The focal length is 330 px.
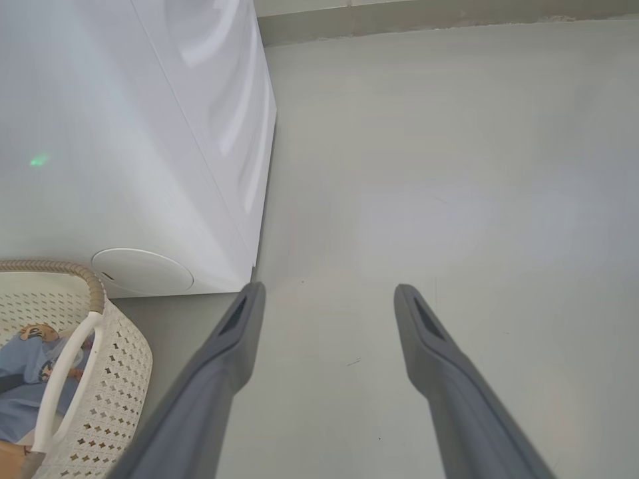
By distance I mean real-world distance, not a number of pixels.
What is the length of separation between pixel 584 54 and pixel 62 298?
3.354 ft

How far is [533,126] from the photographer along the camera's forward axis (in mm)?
554

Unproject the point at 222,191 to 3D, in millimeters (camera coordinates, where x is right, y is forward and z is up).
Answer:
(-101, 340, 50)

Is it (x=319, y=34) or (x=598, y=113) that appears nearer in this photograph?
(x=598, y=113)

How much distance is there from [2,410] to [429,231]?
51.1 centimetres

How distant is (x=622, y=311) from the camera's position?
0.360 metres

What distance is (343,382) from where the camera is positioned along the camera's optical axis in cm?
35.6

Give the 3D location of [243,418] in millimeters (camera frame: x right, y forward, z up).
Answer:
(-81, 347, -193)

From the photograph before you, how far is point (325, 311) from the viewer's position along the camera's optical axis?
40.7 centimetres

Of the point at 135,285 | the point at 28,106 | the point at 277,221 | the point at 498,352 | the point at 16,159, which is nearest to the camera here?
the point at 28,106

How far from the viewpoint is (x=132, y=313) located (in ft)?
1.427

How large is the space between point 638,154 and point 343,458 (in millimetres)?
619

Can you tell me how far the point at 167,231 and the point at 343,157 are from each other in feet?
1.135

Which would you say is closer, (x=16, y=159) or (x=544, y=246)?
(x=16, y=159)

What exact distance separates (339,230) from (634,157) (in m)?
0.477

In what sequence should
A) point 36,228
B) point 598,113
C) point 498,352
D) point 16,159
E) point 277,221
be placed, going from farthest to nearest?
1. point 598,113
2. point 277,221
3. point 498,352
4. point 36,228
5. point 16,159

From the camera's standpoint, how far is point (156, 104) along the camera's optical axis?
223 mm

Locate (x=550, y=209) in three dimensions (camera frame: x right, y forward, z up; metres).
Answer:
(0.327, 0.452, 0.043)

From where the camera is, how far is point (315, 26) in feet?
2.602

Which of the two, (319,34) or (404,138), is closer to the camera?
(404,138)

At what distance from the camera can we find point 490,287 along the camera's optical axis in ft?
1.306

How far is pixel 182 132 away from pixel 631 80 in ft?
2.702

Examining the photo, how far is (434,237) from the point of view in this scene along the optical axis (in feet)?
1.474
